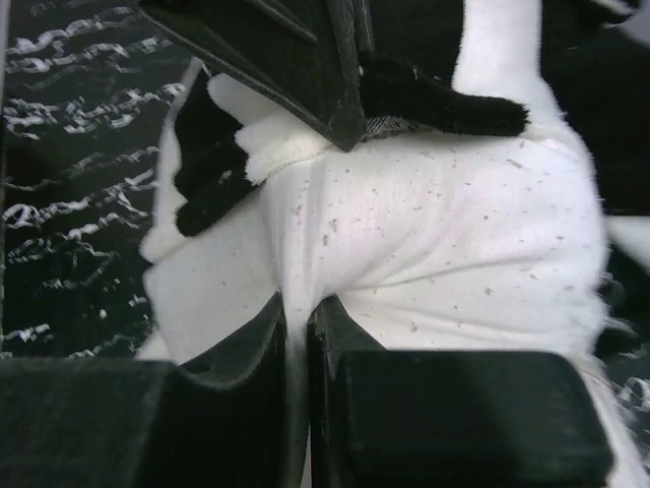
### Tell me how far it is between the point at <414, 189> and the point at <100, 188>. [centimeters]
roughly 41.7cm

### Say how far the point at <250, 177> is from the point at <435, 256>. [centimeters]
roughly 7.4cm

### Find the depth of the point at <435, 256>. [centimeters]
roughly 12.7cm

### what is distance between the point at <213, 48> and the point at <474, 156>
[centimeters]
roughly 9.3cm

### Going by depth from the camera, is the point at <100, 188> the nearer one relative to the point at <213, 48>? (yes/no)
no

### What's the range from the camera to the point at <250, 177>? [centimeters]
roughly 15.1cm

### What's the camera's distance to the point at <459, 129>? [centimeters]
roughly 13.9cm

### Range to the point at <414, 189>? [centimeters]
roughly 13.4cm

